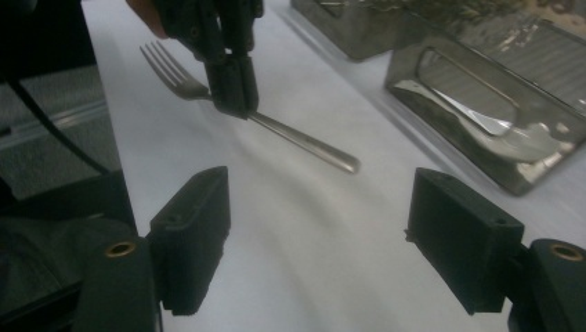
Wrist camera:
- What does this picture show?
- A robotic gripper holds a metal fork over a white surface, with clear bins nearby and another gripper's dark jaws in the foreground.
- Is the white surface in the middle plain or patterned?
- It is plain, with no printed pattern.
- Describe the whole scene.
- A white-covered work surface has see-through, smoky-looking containers along its upper right side, and a dark gripper reaches in from the top to grasp a metal fork. Two black jaws of the camera's own gripper stand open at the bottom left and right. On the left, past the edge of the surface, there is a dim area with a dark cable and grey flooring.
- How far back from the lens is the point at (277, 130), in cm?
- From the lens, the point at (277, 130) is about 21.0 centimeters away.
